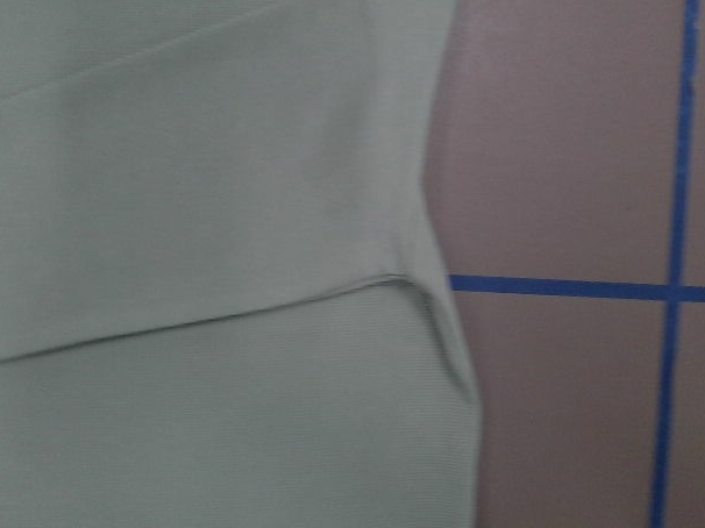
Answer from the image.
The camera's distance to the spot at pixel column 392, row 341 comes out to 32.8 centimeters.
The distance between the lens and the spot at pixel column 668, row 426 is 33.7 centimeters.
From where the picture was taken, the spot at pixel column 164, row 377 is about 31.8 centimeters away.
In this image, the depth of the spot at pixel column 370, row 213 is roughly 32.2 centimeters.
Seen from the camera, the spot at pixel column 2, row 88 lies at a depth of 31.3 centimeters.
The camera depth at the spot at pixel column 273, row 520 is 32.1 centimeters.
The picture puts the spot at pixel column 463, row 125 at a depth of 33.1 centimeters.
